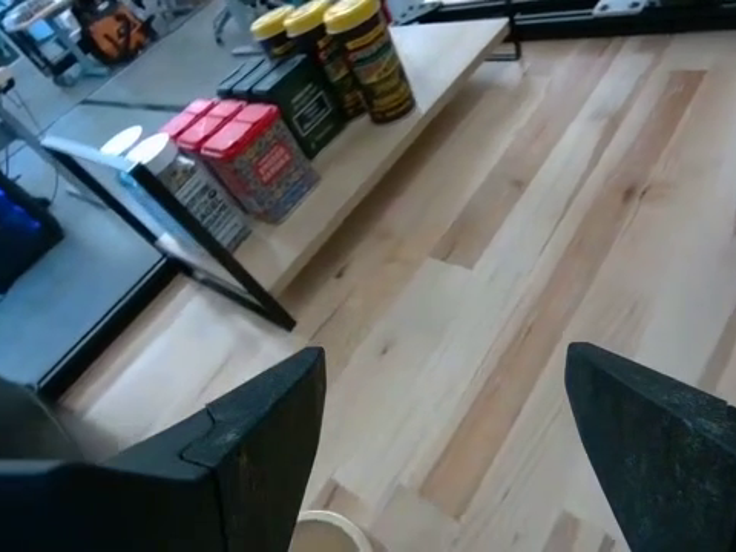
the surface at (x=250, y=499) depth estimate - 2.7 inches
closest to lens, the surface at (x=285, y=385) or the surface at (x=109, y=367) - The surface at (x=285, y=385)
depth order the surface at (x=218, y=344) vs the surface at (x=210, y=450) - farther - The surface at (x=218, y=344)
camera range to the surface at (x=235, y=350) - 17.2 inches
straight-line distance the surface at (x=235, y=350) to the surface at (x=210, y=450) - 15.3 inches
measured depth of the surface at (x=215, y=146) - 16.2 inches
